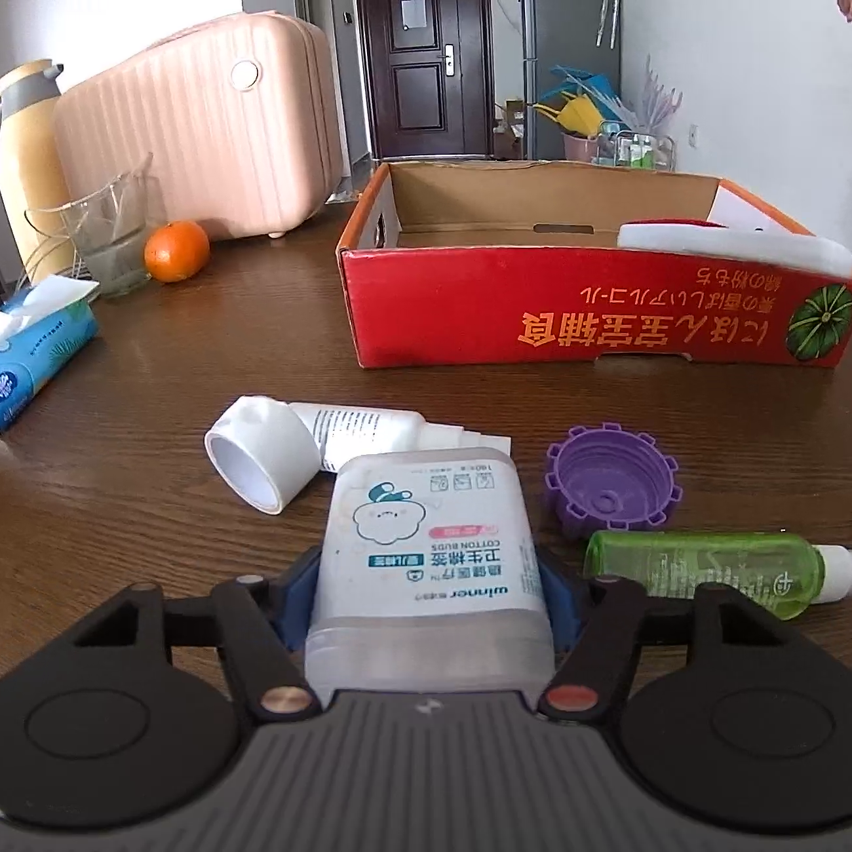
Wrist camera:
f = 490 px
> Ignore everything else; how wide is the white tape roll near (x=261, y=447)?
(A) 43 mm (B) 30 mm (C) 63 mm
(A) 43 mm
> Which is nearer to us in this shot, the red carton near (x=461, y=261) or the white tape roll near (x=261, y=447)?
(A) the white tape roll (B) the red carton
(A) the white tape roll
